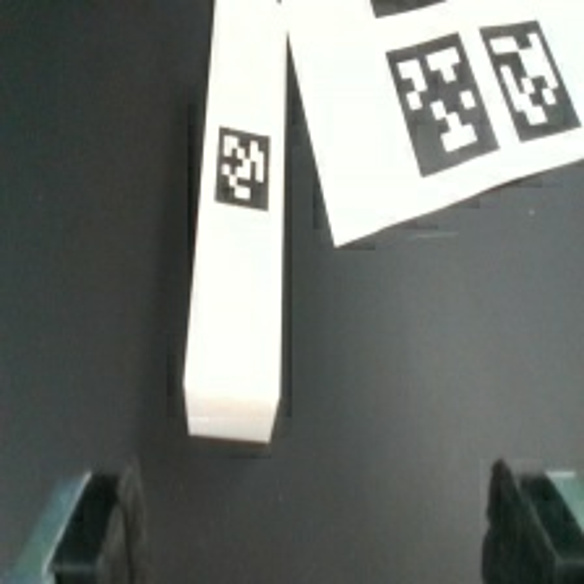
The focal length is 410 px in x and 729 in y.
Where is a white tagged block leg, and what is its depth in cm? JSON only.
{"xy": [233, 342], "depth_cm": 13.5}
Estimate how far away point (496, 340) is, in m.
0.189
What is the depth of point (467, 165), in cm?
21.5
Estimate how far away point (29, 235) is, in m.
0.168
